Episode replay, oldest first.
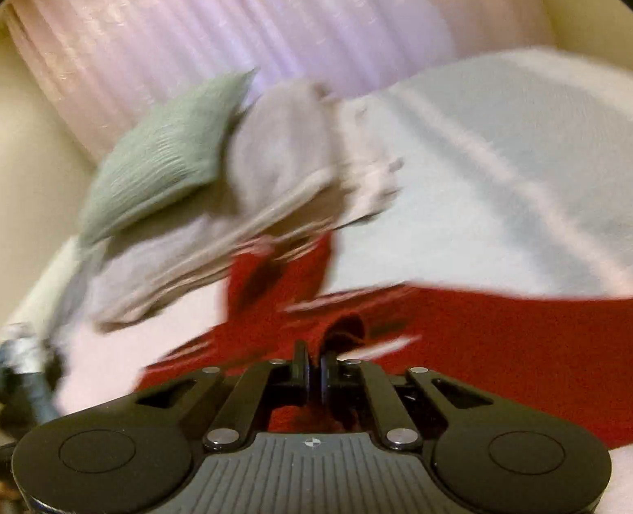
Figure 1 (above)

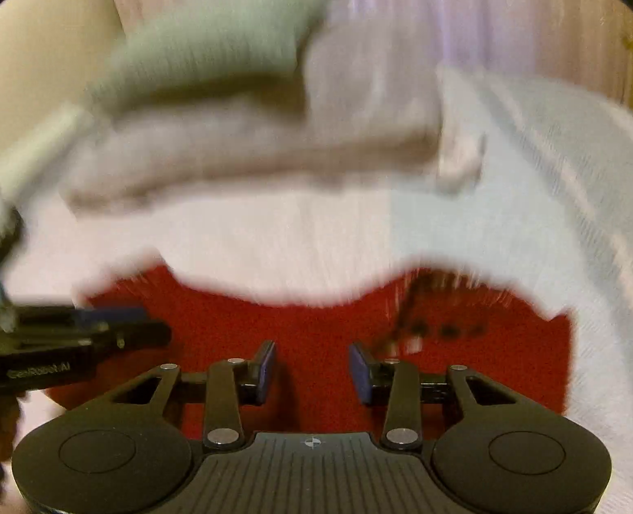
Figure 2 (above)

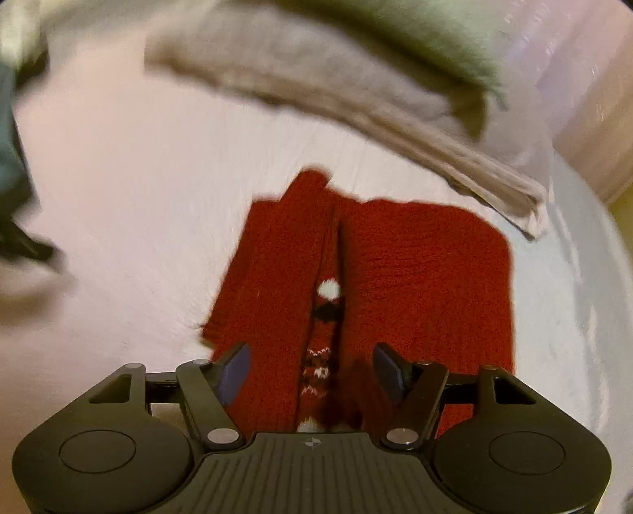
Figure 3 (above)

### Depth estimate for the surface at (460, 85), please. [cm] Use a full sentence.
The estimated depth of the surface at (460, 85) from the camera is 39.3 centimetres.

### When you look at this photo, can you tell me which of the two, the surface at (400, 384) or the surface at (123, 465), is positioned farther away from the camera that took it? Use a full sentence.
Measured from the camera, the farther of the surface at (400, 384) and the surface at (123, 465) is the surface at (400, 384).

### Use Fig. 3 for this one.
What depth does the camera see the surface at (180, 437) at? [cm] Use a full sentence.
From the lens, the surface at (180, 437) is about 5.2 centimetres away.

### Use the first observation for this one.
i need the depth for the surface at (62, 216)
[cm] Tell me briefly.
The depth at the surface at (62, 216) is 126.3 centimetres.

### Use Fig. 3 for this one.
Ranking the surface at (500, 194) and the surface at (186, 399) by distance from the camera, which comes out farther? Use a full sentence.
Of the surface at (500, 194) and the surface at (186, 399), the camera is farther from the surface at (500, 194).

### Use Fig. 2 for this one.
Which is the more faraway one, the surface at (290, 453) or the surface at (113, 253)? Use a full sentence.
Of the surface at (290, 453) and the surface at (113, 253), the camera is farther from the surface at (113, 253).

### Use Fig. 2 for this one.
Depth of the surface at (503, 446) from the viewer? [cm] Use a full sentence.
The photo places the surface at (503, 446) at a depth of 4.7 centimetres.

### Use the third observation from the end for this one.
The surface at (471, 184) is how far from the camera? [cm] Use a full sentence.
The camera is separated from the surface at (471, 184) by 32.4 centimetres.

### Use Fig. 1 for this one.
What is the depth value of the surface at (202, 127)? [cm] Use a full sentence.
The z-distance from the camera to the surface at (202, 127) is 44.9 centimetres.

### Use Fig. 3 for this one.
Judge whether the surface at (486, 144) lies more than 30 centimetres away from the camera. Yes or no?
Yes.

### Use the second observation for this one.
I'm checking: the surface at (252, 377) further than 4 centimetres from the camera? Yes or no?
Yes.

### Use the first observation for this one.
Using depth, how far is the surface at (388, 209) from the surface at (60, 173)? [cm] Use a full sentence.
The distance separating the surface at (388, 209) and the surface at (60, 173) is roughly 188.1 centimetres.

